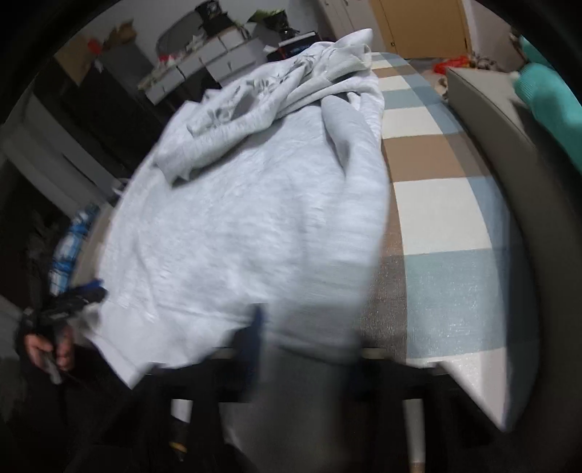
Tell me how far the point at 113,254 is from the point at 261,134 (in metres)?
0.30

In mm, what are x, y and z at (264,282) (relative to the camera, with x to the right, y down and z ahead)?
(-21, 21, 151)

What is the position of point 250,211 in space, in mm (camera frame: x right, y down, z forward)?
(-40, -35, 192)

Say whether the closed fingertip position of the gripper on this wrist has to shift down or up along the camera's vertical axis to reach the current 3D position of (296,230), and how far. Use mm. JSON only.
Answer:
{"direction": "up", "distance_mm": 51}

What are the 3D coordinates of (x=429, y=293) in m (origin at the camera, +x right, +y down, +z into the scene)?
(0.077, 0.024, 0.113)

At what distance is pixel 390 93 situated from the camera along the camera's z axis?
22.4 cm

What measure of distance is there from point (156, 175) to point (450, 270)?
1.503ft

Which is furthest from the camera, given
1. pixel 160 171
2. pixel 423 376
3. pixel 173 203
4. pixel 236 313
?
pixel 160 171

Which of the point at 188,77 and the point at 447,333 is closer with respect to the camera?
the point at 447,333

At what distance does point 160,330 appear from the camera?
16.8cm

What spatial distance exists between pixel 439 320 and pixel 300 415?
9.3 cm

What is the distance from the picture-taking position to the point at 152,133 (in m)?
1.45

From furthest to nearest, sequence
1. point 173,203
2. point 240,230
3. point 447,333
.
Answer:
point 173,203
point 240,230
point 447,333

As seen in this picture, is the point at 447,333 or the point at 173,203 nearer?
the point at 447,333

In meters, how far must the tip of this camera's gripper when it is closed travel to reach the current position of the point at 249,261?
0.06

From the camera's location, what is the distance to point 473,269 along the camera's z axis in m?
0.11

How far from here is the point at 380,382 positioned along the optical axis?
66 mm

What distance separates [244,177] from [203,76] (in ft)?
6.12

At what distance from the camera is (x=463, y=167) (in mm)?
139

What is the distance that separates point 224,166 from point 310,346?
0.762 feet

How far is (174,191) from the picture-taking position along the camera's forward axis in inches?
11.11

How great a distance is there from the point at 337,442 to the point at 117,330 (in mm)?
256

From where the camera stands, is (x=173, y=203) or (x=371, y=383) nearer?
(x=371, y=383)

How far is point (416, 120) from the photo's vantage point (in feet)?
0.60

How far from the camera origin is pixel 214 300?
162 millimetres

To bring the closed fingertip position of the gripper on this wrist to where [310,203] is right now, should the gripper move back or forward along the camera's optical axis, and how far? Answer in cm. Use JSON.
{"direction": "forward", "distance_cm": 2.9}

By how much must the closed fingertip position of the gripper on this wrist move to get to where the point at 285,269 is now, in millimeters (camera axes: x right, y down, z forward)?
(-8, -25, 18)
